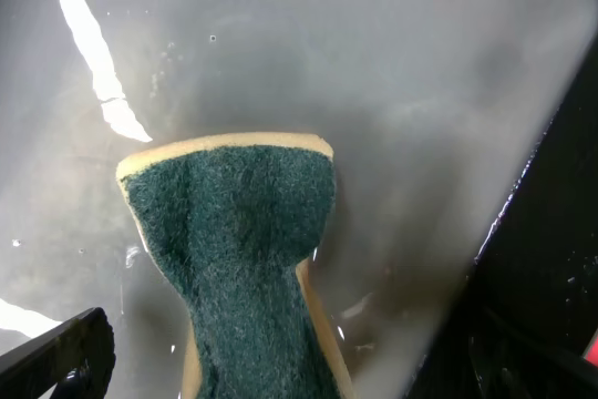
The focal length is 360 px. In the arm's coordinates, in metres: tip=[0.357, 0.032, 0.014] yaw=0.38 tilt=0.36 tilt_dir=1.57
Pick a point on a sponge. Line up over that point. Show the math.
Sponge: at (230, 193)
Where the gripper would land: (288, 327)
Gap right in the image ≈ -0.014 m
Gap up in the image ≈ 0.035 m
Image right, in the arm's axes = (cos(yaw), sin(yaw)) = (cos(0.38), sin(0.38)) = (0.929, 0.371)
Image up, in the arm's axes = (-sin(yaw), cos(yaw)) = (-0.371, 0.929)
Move = gap right * image right + gap up * image up = -0.014 * (0.929, 0.371) + 0.035 * (-0.371, 0.929) = (-0.026, 0.027) m
New position = tip + move = (0.357, 0.032) + (-0.026, 0.027) = (0.331, 0.059) m
Distance to move = sqrt((-0.026)^2 + 0.027^2) = 0.037 m
Lined up already (within 0.02 m)? 0.037 >= 0.02, so no
